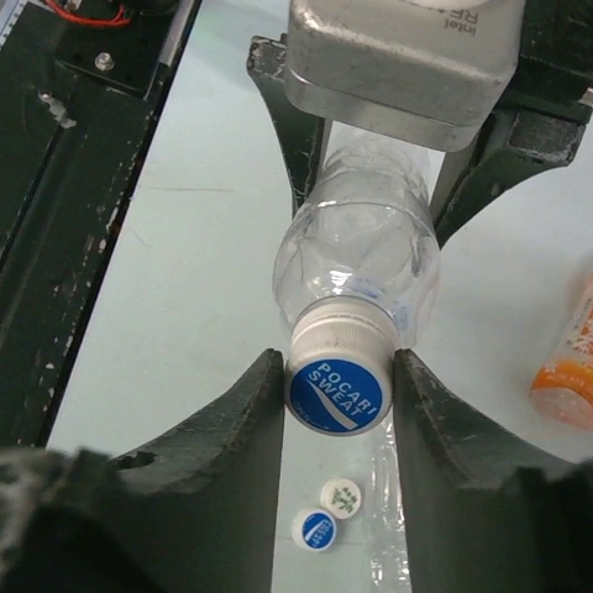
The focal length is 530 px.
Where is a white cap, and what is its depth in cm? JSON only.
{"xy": [345, 332], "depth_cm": 13.8}
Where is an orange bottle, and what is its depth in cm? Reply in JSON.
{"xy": [573, 383], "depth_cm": 46.2}
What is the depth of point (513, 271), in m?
0.547
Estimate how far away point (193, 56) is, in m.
0.471
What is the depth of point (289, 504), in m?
0.397
